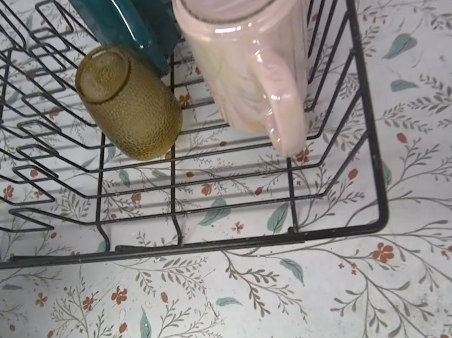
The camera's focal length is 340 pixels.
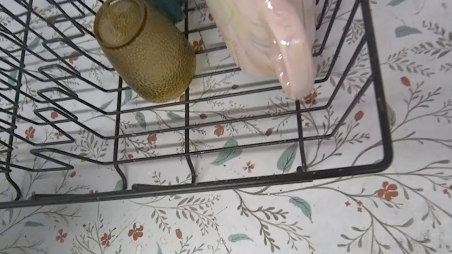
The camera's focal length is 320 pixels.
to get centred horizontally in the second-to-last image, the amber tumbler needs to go right.
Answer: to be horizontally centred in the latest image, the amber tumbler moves right.
